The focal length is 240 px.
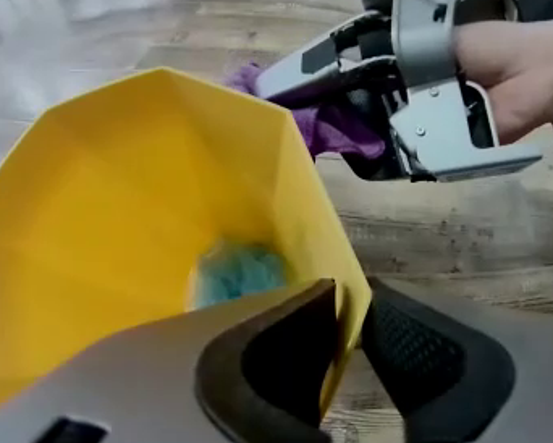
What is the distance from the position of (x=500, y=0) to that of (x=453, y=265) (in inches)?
15.23

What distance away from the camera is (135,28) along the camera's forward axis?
0.653 m

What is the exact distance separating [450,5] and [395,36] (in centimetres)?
3.4

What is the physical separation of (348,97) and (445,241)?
0.337 metres

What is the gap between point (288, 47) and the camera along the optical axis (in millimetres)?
547

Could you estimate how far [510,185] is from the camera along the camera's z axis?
1.197 ft

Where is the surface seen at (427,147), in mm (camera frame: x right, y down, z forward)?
(74, -34, 100)

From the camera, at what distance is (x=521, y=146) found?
71 millimetres

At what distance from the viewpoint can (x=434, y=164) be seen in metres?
0.099

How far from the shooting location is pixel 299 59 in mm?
132

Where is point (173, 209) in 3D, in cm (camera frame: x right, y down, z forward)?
(-8.7, -0.8, 21.0)

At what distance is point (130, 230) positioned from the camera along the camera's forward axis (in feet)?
0.660

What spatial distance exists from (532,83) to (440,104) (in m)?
0.058

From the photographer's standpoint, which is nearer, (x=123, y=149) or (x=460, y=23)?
(x=460, y=23)

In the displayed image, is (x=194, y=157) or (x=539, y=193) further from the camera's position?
(x=539, y=193)

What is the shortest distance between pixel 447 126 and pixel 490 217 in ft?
1.368

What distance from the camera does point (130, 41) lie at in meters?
0.626

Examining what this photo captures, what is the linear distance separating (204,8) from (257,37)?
30.6cm

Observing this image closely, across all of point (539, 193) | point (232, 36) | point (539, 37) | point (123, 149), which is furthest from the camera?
point (232, 36)

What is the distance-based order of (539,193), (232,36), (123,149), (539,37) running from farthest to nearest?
1. (232,36)
2. (539,193)
3. (123,149)
4. (539,37)

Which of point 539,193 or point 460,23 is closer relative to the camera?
point 460,23

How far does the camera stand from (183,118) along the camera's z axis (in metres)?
0.164

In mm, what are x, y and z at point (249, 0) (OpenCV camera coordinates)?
(-144, -752, 654)
